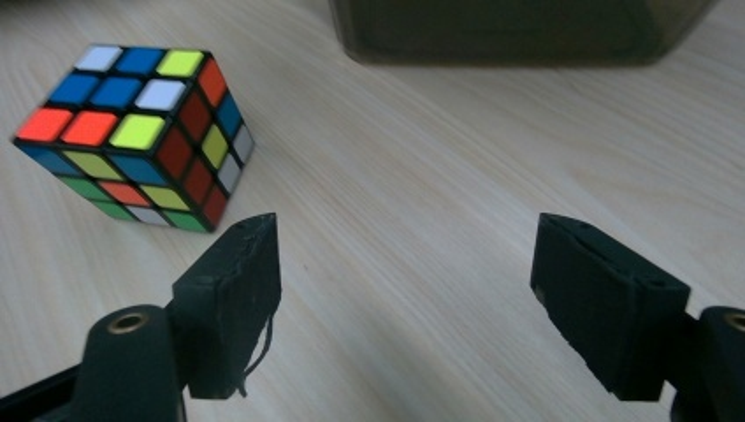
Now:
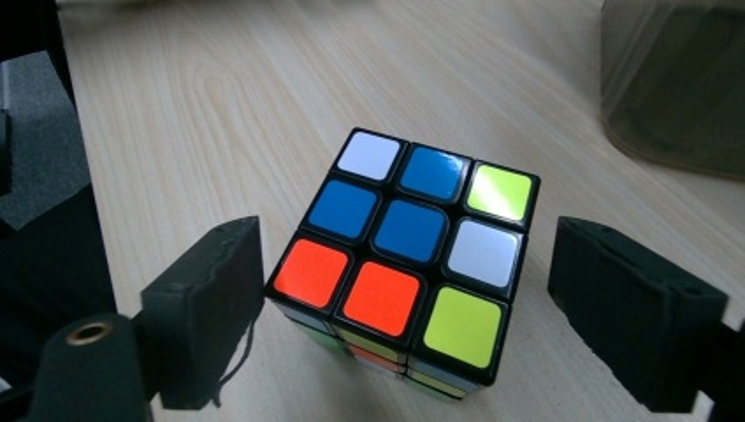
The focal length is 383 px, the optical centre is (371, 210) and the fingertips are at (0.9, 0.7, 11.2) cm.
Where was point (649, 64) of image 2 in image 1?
out of view
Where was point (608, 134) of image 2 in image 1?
[344, 49]
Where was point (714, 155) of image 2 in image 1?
[423, 43]
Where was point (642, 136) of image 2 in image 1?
[361, 42]
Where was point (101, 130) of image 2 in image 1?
out of view
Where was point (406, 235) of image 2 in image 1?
[112, 94]
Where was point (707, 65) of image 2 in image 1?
out of view
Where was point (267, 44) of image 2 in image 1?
[86, 29]
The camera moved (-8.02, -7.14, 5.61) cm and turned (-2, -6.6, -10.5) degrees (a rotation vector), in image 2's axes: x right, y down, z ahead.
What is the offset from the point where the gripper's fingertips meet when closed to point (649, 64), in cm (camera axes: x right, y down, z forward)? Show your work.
Match in image 1: out of view, so can't triangulate
Estimated depth ≈ 13.8 cm
Right of the camera = (x - centre x) × depth / focal length = (649 - 371) × 13.8 / 383 = 10.0 cm
Down from the camera = (y - centre y) × depth / focal length = (64 - 210) × 13.8 / 383 = -5.3 cm
From the fingertips = (right, down, depth) - fingertips = (10.0, -5.3, 13.8) - (0.9, 0.7, 11.2) = (9.1, -6.0, 2.6) cm
Is that point where the fingertips would close? no
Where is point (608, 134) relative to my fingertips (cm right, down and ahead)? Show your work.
Match in image 1: (344, 49)
Lens distortion: small
Without the rotation = (344, 49) rotated by (2, 6.6, 10.5) degrees = (419, 34)
Shift in x = 419 - 608 = -189 px
Pixels from centre = 419 - 371 = 48 px
Depth = (focal length × move right - pixels from centre × move ahead) / shift = (383 × (-8.02) - 48 × 5.61) / (-189) = (-3071.66 - 269.28) / (-189) = -3340.94 / (-189) = 17.7 cm
Right of the camera = (x - centre x) × depth / focal length = (608 - 371) × 17.7 / 383 = 11.0 cm
Down from the camera = (y - centre y) × depth / focal length = (134 - 210) × 17.7 / 383 = -3.5 cm
From the fingertips = (right, down, depth) - fingertips = (11.0, -3.5, 17.7) - (0.9, 0.7, 11.2) = (10.1, -4.2, 6.5) cm
Is that point where the fingertips would close? no
